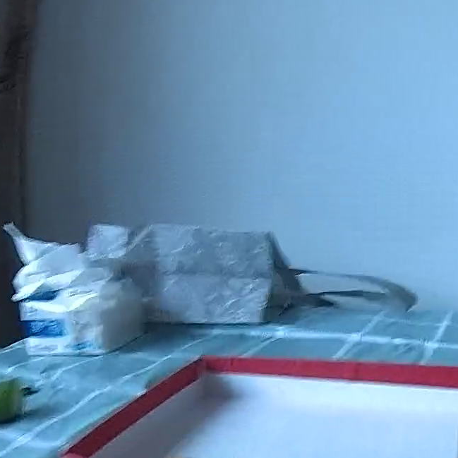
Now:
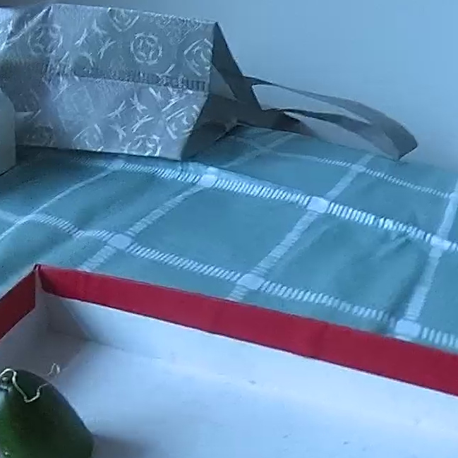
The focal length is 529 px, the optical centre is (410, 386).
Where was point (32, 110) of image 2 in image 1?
[151, 296]
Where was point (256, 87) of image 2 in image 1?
[300, 277]
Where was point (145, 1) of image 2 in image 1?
[203, 222]
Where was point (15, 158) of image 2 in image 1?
[144, 328]
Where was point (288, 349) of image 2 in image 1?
[341, 379]
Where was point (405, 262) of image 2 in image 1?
[410, 356]
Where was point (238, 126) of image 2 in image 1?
[292, 304]
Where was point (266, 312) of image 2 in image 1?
[328, 362]
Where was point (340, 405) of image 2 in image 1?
[371, 402]
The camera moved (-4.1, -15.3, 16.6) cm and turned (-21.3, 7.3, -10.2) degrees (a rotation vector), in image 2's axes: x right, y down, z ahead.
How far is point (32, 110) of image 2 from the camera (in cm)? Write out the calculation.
In image 1: (151, 296)
Lens distortion: too large to triangulate
Estimated depth ≈ 32.3 cm
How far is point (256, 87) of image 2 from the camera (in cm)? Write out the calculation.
In image 1: (300, 277)
Lens distortion: too large to triangulate
Estimated depth ≈ 43.8 cm
